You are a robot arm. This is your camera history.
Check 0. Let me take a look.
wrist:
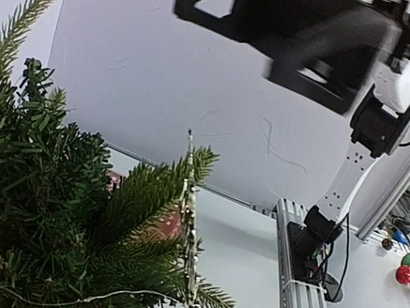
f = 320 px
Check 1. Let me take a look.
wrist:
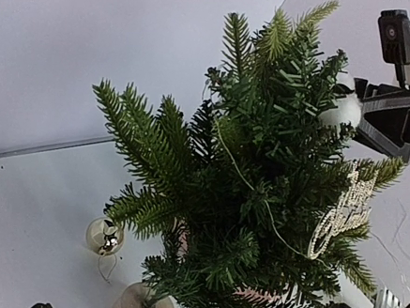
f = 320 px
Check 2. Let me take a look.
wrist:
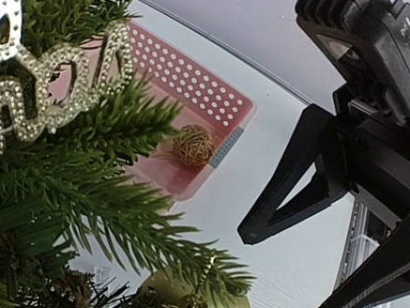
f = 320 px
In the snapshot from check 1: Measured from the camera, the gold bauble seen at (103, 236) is 42.3 cm away.
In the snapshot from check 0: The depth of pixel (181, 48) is 73.4 cm.
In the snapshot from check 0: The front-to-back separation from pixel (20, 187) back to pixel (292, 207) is 74.4 cm.
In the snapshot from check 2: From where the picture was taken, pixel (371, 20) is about 7.4 cm away.
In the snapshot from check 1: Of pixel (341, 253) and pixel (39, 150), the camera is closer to pixel (341, 253).
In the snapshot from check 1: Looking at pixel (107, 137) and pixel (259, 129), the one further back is pixel (107, 137).
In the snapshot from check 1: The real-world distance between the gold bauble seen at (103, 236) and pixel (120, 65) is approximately 31.7 cm.
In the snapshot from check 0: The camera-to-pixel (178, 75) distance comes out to 76.5 cm.
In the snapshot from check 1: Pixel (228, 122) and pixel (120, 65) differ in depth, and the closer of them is pixel (228, 122).
